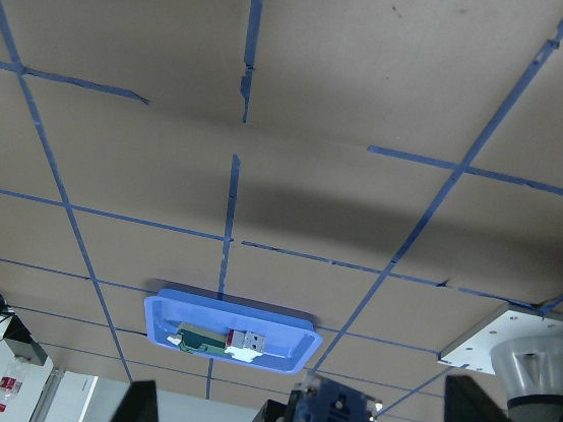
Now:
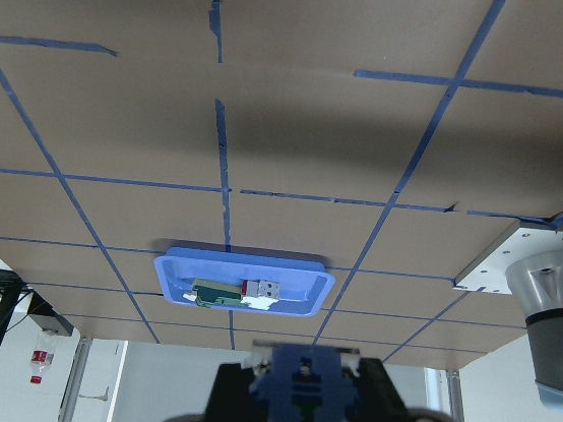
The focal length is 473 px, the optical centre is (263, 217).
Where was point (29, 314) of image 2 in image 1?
[5, 338]
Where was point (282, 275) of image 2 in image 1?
[269, 328]
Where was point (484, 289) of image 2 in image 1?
[467, 366]
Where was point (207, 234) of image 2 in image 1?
[202, 280]
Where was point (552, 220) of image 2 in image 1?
[540, 306]
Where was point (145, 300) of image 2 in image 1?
[127, 338]
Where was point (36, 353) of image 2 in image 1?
[4, 379]
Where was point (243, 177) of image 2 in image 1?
[247, 229]
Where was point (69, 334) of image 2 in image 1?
[42, 363]
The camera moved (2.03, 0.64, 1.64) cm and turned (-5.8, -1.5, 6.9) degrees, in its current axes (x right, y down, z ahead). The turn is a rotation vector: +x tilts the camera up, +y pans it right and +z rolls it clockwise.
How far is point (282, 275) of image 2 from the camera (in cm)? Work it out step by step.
Same point in image 1: (269, 328)
Lens distortion: small
Without the rotation = (269, 328) rotated by (5.8, 1.5, -6.9) degrees = (291, 276)
Parallax in x = 291 - 282 = 9 px, too small to triangulate
Depth ~ 93.8 cm
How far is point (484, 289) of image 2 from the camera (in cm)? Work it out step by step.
Same point in image 1: (467, 366)
Lens distortion: small
Without the rotation = (467, 366) rotated by (5.8, 1.5, -6.9) degrees = (490, 291)
Parallax in x = 490 - 484 = 6 px, too small to triangulate
Depth ~ 89.8 cm
